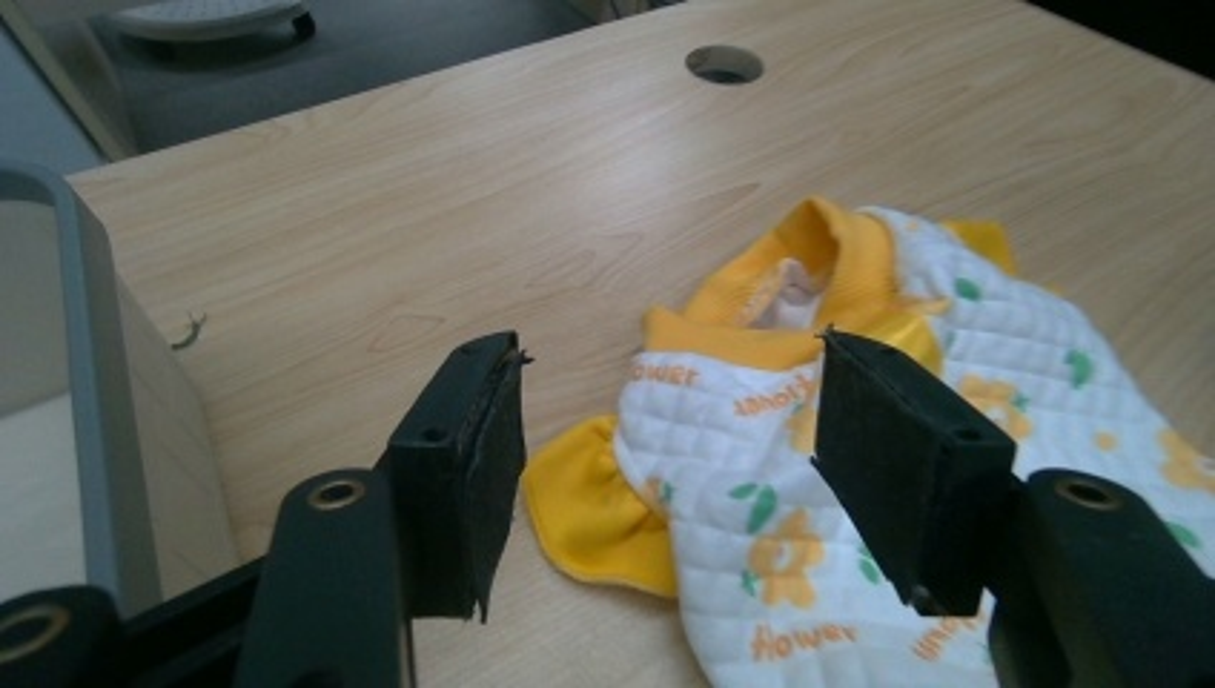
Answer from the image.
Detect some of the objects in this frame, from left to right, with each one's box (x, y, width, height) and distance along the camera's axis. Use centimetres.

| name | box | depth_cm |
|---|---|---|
| gray plastic bin | [0, 161, 238, 452] | 11.5 |
| white and yellow shirt | [524, 198, 691, 487] | 18.1 |

